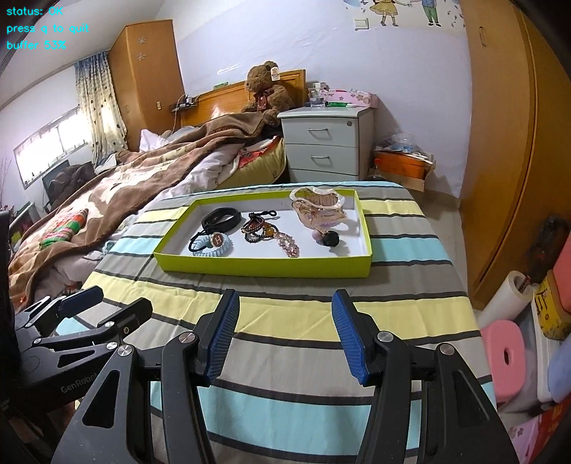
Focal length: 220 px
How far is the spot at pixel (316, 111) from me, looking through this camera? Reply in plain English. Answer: Seen from the camera, the spot at pixel (316, 111) lies at a depth of 896 mm.
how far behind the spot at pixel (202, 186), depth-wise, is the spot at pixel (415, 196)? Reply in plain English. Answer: How much farther the spot at pixel (415, 196) is than the spot at pixel (202, 186) from the camera: 299 mm.
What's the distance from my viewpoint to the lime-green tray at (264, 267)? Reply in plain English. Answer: Relative to the camera, the lime-green tray at (264, 267) sits at a depth of 236 mm.
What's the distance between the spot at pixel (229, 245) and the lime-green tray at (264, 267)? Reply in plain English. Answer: From the spot at pixel (229, 245) to the lime-green tray at (264, 267) it is 89 mm.
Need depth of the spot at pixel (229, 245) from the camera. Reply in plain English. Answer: The distance from the camera to the spot at pixel (229, 245) is 302 mm.
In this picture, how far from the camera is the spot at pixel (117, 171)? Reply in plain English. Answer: The spot at pixel (117, 171) lies at roughly 1382 mm from the camera.
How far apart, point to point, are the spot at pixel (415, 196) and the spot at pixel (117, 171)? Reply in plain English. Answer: A straight line from the spot at pixel (415, 196) to the spot at pixel (117, 171) would be 2169 mm long.
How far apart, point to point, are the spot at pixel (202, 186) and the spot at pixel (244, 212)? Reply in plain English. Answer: Straight-line distance, the spot at pixel (202, 186) to the spot at pixel (244, 212): 455 mm.
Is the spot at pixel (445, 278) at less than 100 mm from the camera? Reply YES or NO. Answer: NO
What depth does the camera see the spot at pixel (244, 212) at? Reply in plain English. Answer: The camera sees the spot at pixel (244, 212) at a depth of 370 mm.
